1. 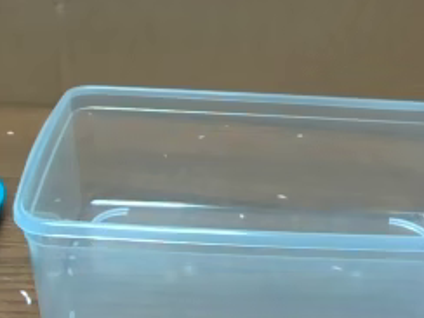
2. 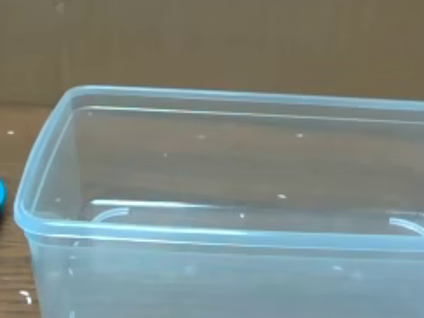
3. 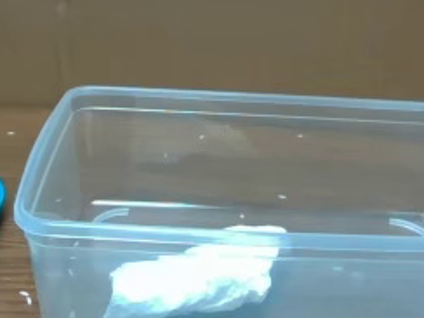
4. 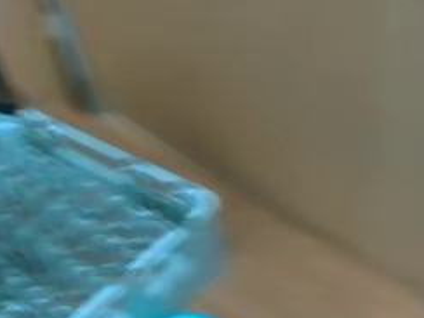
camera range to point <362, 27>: 52 cm.
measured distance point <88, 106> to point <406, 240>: 63 cm.
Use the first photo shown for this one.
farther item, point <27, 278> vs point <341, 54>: Point <341, 54>.
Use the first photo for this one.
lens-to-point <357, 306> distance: 30 cm.
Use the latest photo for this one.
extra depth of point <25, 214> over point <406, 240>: 19 cm.
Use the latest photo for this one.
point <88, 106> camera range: 104 cm.
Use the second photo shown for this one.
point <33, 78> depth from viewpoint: 61 cm.
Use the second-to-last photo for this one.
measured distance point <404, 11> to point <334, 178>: 22 cm.
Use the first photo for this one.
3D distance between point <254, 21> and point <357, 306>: 35 cm.
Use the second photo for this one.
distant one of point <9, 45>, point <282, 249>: Point <9, 45>.
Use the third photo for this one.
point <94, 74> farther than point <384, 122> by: 17 cm.
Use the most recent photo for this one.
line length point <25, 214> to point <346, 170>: 47 cm.
